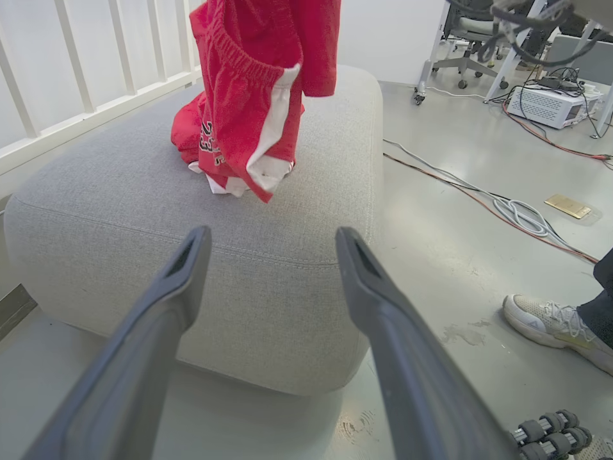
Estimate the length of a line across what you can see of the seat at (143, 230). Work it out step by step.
Real size ≈ 50.9 cm
Edges: (4, 230), (379, 230)
Size in pixels = 379 - 4 = 375 px
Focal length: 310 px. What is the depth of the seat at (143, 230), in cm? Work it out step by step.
Distance = focal length * real size / size in pixels = 310 * 50.9 / 375 = 42.1 cm
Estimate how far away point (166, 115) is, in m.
0.576
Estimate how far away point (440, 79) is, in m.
2.752
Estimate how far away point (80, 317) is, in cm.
45.9
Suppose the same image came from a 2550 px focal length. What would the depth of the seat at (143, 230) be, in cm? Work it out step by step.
Distance = focal length * real size / size in pixels = 2550 * 50.9 / 375 = 346.1 cm
